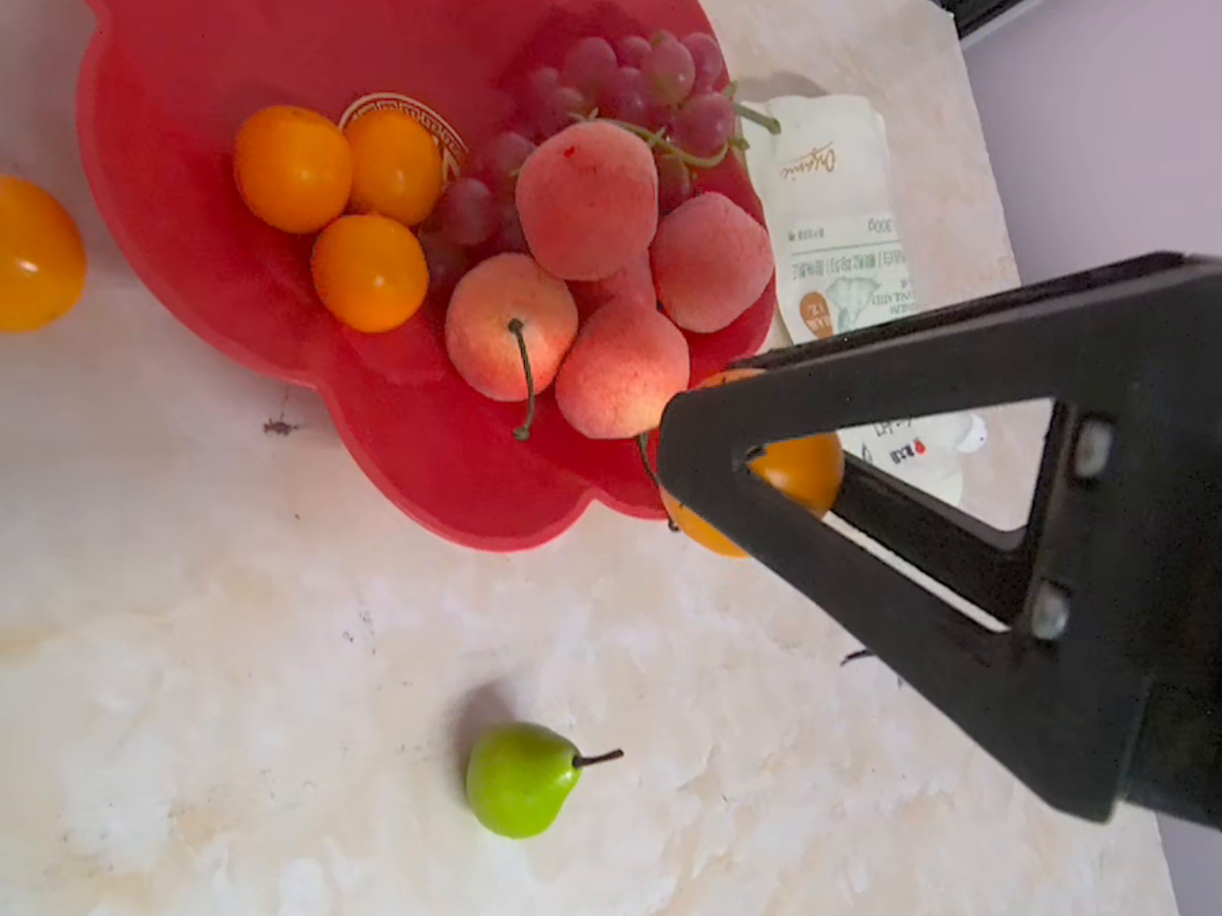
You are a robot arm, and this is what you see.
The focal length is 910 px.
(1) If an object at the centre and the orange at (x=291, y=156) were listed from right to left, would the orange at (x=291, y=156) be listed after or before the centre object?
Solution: after
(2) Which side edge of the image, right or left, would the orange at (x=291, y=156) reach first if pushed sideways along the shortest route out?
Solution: left
